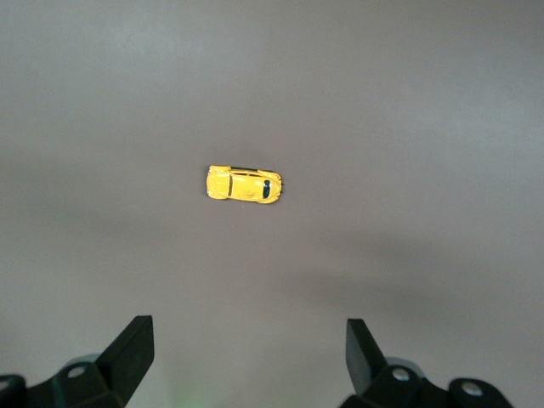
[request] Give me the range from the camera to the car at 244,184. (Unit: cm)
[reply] 44.8 cm.
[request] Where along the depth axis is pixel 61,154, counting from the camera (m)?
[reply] 0.481 m.
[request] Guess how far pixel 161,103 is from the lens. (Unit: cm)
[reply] 46.1 cm.
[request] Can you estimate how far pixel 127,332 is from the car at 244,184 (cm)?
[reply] 32.6 cm.
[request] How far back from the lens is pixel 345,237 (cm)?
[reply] 49.5 cm.
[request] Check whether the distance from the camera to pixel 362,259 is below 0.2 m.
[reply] No.
